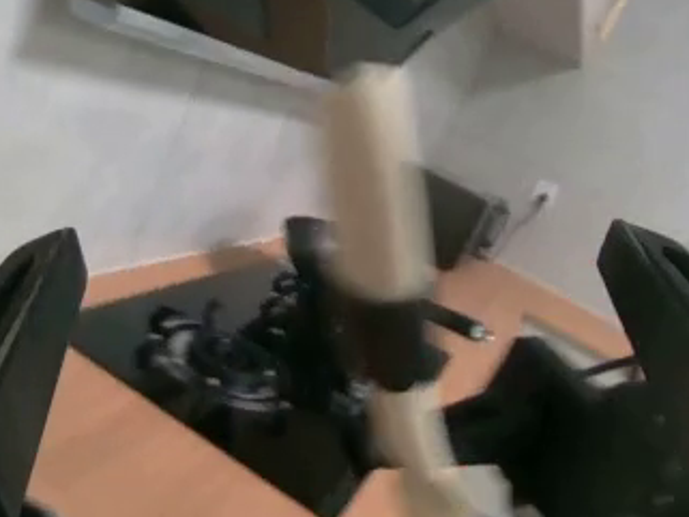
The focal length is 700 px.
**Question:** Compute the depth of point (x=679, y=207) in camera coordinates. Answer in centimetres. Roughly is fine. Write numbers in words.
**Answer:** two hundred ten centimetres

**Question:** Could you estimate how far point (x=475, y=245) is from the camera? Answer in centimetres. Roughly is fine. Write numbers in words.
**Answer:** two hundred six centimetres

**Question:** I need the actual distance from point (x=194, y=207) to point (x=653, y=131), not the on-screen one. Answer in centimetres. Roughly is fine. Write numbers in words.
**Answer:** one hundred fifty-one centimetres

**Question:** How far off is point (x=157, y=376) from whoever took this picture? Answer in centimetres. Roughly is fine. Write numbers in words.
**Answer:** eighty-one centimetres

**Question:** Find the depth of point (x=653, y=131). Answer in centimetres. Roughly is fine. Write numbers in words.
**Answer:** two hundred twelve centimetres

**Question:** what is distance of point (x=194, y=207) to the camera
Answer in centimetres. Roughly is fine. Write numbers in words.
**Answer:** one hundred eighteen centimetres

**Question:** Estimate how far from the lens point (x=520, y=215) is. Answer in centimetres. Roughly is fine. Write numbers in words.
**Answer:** two hundred twenty-six centimetres

